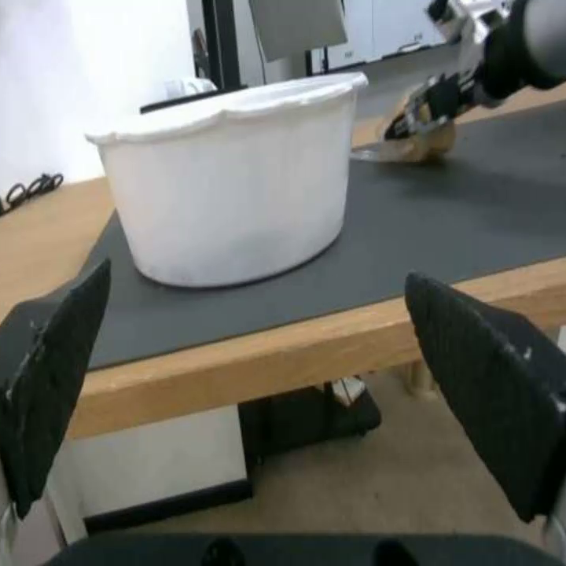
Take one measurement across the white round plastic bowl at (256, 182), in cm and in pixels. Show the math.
Real size: about 18.6 cm
Edge pixels: (119, 215), (347, 161)
Size in the image = sqrt((347 - 119)^2 + (215 - 161)^2) = 234 px
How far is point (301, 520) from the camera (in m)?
1.05
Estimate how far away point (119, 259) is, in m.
0.40
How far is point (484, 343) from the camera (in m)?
0.09
